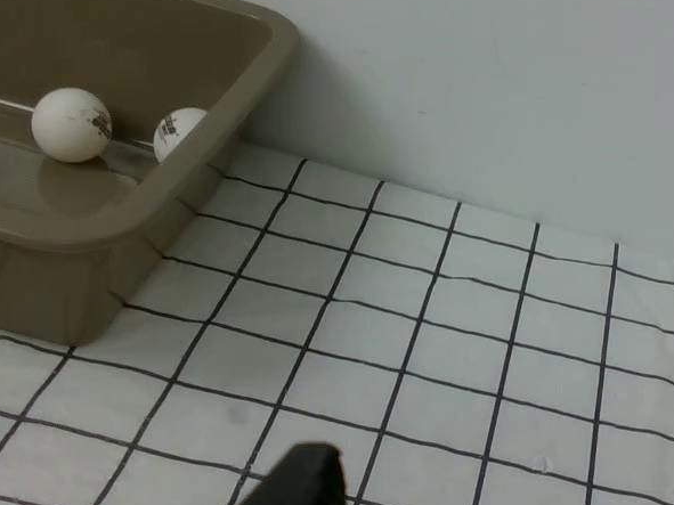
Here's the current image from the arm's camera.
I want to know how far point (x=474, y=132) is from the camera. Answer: 57.9 centimetres
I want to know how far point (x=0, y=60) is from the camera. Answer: 61.6 centimetres
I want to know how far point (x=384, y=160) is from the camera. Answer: 60.9 centimetres
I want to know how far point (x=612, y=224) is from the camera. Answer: 58.4 centimetres
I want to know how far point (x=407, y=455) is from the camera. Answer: 45.4 centimetres
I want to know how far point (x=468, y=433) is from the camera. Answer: 46.6 centimetres
